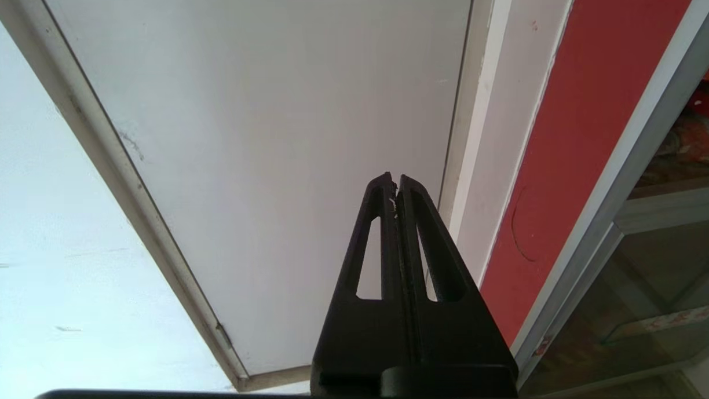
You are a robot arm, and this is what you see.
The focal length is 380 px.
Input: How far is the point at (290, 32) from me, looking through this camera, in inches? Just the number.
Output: 19.6
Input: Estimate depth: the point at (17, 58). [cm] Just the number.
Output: 45.2
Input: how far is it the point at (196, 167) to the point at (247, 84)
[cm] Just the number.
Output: 17.0
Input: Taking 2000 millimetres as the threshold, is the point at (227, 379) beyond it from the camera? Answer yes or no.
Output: No
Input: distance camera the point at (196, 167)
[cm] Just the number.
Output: 61.2
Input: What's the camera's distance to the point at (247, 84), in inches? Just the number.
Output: 21.1
